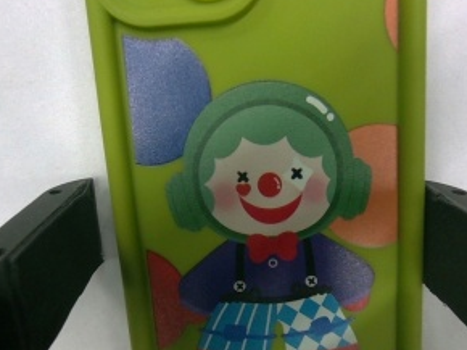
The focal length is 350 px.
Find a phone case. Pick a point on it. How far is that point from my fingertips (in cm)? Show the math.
Where the fingertips would meet: pixel (252, 192), depth ≈ 11.4 cm
Phone case: pixel (258, 71), depth ≈ 7.5 cm
Forward = object depth - fingertip depth = 7.5 - 11.4 = -3.9 cm
Right of the fingertips ≈ -0.2 cm
Down from the fingertips ≈ -2.8 cm
Straight-line distance = √(forward² + right² + down²) = √((-3.9)² + (-0.2)² + (-2.8)²) = 4.8 cm
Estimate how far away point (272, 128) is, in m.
0.083
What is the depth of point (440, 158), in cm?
9.7
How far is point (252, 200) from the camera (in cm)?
8.1
